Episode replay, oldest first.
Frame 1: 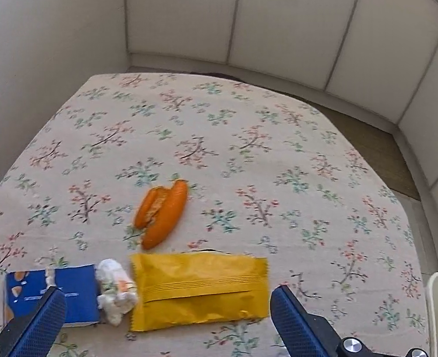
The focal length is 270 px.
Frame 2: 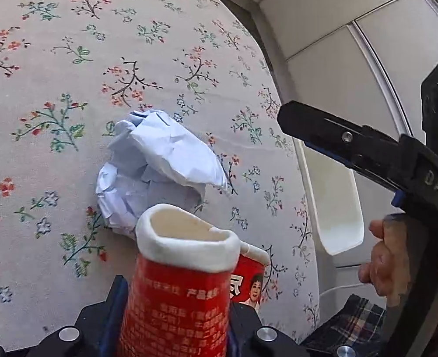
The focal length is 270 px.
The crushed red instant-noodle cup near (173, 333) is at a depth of 7 cm.
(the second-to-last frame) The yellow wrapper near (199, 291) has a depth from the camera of 22 cm.
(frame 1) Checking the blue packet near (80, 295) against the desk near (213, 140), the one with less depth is the blue packet.
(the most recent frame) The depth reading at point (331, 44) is 79 cm.
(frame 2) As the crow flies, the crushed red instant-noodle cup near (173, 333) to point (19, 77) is 19 cm.
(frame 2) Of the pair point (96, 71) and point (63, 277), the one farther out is point (96, 71).
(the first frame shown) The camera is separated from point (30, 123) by 49 cm.
